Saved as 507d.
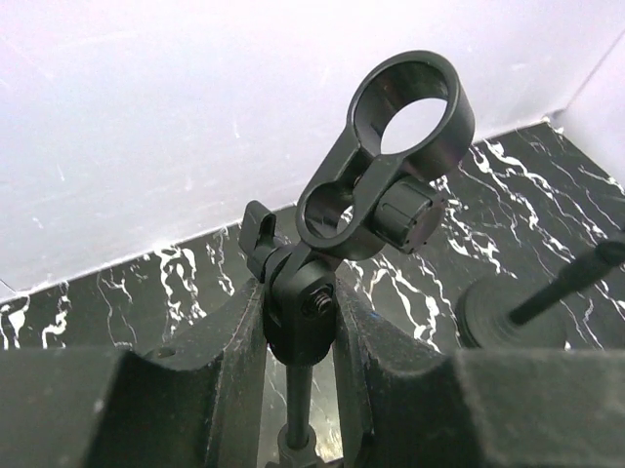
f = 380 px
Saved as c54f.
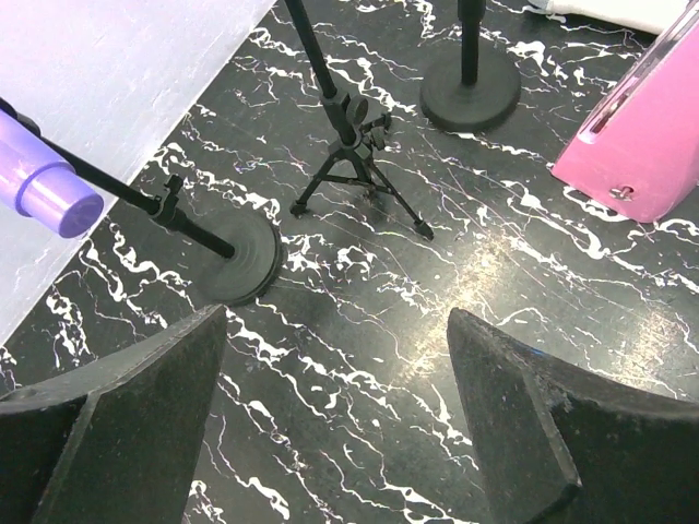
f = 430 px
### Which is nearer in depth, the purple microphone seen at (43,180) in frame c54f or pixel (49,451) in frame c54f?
pixel (49,451) in frame c54f

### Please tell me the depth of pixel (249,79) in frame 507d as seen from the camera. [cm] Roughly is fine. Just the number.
32

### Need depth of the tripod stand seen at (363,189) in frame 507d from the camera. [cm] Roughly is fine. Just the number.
10

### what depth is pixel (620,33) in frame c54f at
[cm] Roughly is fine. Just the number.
46

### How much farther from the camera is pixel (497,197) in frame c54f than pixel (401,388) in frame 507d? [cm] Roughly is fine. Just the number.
40

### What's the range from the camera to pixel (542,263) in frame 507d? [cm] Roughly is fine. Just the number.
45

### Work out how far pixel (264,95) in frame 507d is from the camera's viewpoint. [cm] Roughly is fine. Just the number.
34

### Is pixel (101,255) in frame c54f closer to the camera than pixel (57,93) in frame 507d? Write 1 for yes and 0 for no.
0

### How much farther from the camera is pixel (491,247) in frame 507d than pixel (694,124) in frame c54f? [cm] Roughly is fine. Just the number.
17

